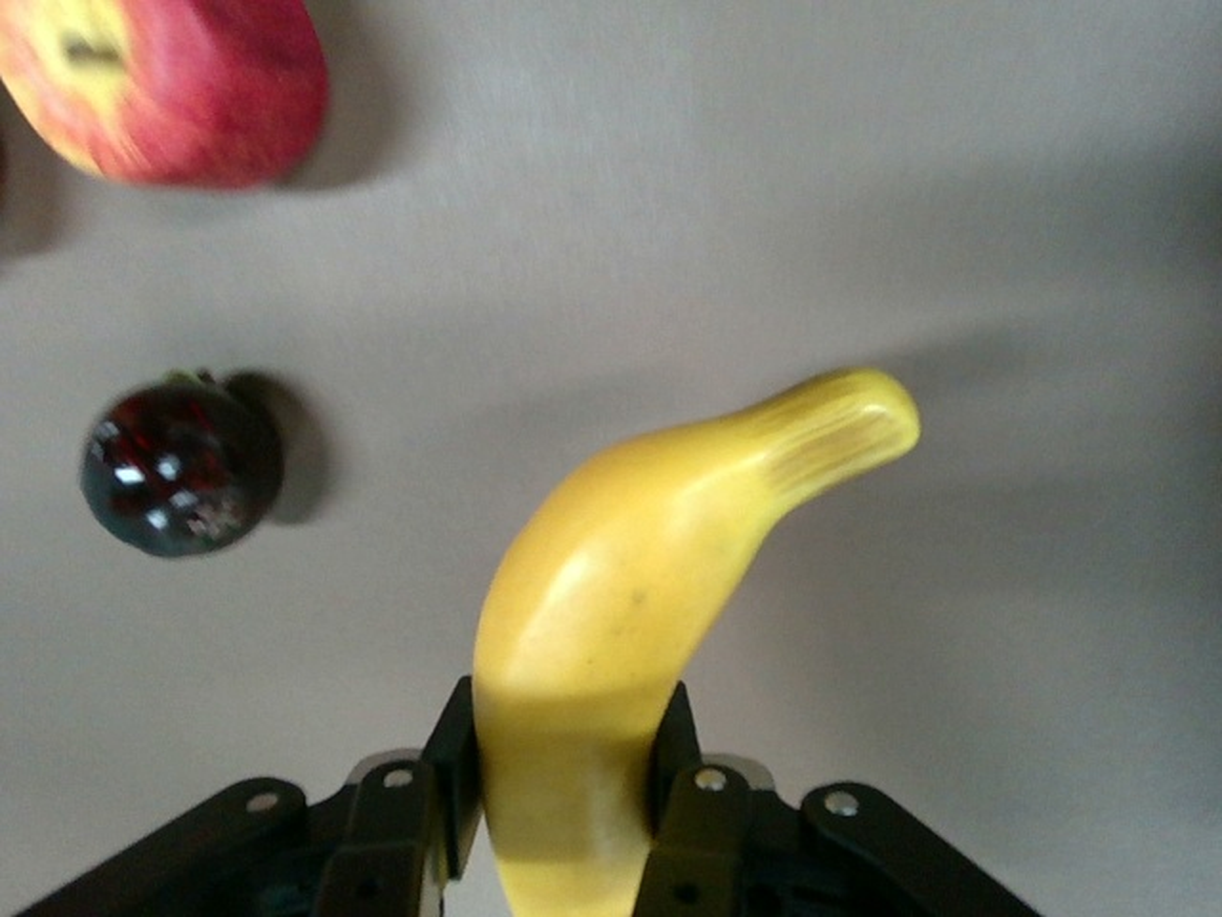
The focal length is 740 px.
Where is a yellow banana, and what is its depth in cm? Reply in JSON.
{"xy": [640, 593], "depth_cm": 12.0}
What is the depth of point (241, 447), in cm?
24.4
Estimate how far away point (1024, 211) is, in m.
0.20
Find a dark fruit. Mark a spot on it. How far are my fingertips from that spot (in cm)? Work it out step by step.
Where the fingertips would meet: pixel (570, 746), depth ≈ 16.4 cm
Dark fruit: pixel (184, 470), depth ≈ 23.3 cm
Forward = object depth - fingertip depth = 23.3 - 16.4 = 6.9 cm
Right of the fingertips ≈ -12.7 cm
Down from the fingertips ≈ -6.1 cm
Distance = sqrt(forward^2 + right^2 + down^2) = sqrt(6.9^2 + (-12.7)^2 + (-6.1)^2) = 15.7 cm
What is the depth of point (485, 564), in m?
0.28
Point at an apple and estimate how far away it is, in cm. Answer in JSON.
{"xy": [172, 86], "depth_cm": 17.1}
